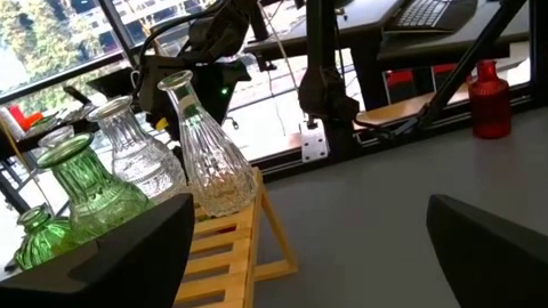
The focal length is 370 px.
lateral correction for the green vase at 107,201: left
tool tip to the green vase at 107,201 along axis: 7 inches
